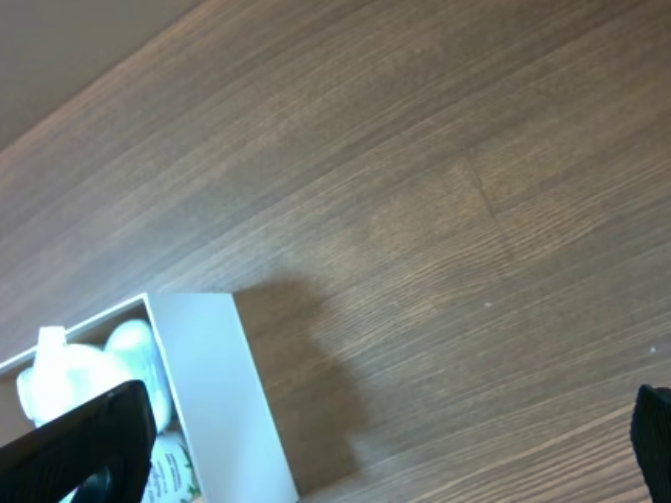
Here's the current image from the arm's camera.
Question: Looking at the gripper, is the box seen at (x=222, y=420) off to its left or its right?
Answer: left

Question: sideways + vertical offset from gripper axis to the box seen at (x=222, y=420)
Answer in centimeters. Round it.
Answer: left by 14 and down by 21

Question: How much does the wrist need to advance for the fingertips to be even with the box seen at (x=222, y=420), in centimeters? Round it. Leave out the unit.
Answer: 20

